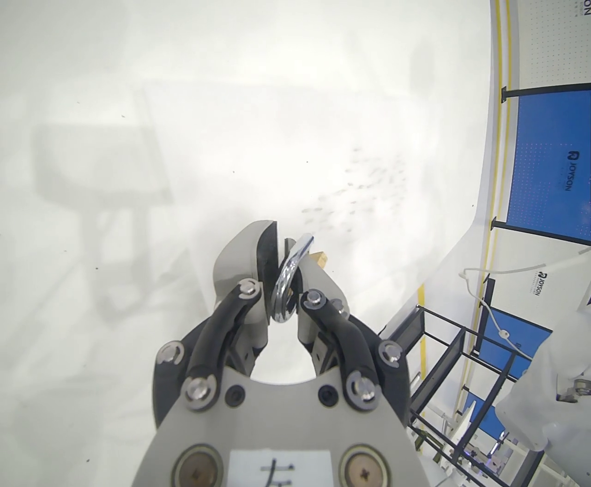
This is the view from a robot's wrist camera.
- From where the camera stands, is pixel x=83, y=170 or pixel x=472, y=241 closer?
= pixel x=83, y=170
- Is it pixel x=377, y=126 or pixel x=463, y=154 that's farther from the camera?
= pixel x=463, y=154
- pixel x=482, y=217 further than 200 centimeters from cam
(yes/no)
= Yes
- What depth would a depth sensor at the camera report for pixel x=113, y=14, in centimeters? Leave out the unit.
= 8.7
- Distance, pixel x=65, y=247 to pixel x=463, y=154, in centimeters? Leave out the unit.
= 44.8
